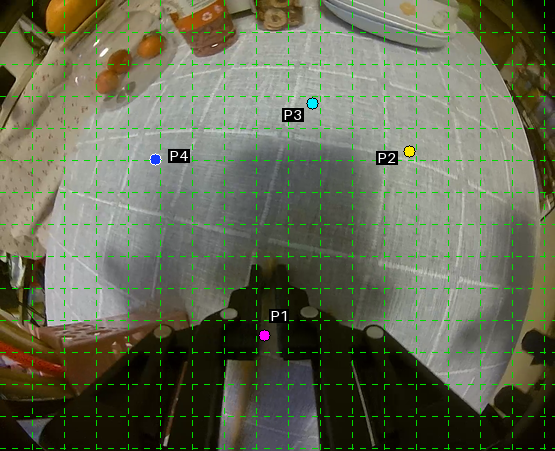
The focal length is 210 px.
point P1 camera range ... 119 millimetres
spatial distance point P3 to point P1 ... 162 millimetres
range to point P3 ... 138 millimetres
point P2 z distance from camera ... 118 millimetres
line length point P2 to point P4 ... 197 millimetres
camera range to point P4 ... 158 millimetres
